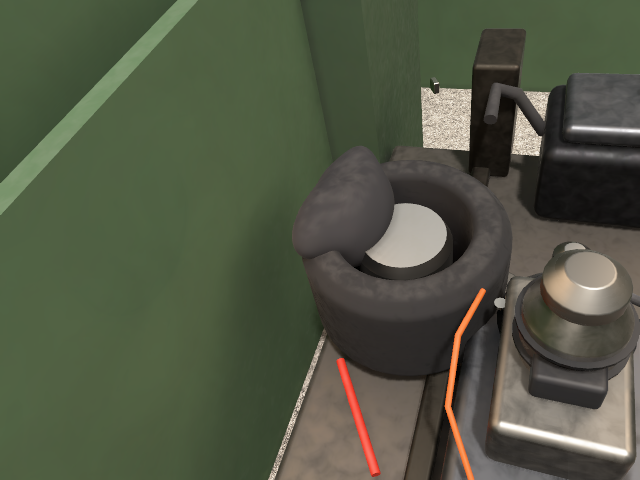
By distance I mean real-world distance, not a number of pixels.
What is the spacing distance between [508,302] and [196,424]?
1.081 metres

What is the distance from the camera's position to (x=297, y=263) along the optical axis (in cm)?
249.1

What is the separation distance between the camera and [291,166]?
7.488 feet

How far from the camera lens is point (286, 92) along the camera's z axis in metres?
2.142

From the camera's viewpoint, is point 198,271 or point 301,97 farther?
point 301,97

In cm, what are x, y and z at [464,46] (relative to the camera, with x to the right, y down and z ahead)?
(104.8, -140.3, 394.3)

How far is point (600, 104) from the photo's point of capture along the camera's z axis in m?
2.029

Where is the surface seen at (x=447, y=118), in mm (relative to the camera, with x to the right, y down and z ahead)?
(939, -895, 4004)

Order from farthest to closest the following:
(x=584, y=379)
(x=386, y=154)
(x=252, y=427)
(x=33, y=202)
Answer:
(x=386, y=154) > (x=252, y=427) > (x=584, y=379) > (x=33, y=202)

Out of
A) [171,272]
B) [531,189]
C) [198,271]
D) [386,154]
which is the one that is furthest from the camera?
[386,154]

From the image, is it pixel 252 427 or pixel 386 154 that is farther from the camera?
pixel 386 154

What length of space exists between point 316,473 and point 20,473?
920 mm

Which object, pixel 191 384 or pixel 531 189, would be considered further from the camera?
pixel 531 189

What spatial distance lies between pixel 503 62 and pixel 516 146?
5.551 feet

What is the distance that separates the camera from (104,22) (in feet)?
6.786

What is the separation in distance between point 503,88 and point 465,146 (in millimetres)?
1678

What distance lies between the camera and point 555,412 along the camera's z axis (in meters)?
1.278

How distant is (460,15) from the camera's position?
3.781 m

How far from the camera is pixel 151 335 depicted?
59.83 inches

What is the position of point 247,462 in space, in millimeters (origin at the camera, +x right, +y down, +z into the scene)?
(-300, 922, 2253)

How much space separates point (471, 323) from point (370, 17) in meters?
1.314

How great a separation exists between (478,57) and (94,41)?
1.479m

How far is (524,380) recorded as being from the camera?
1.342m
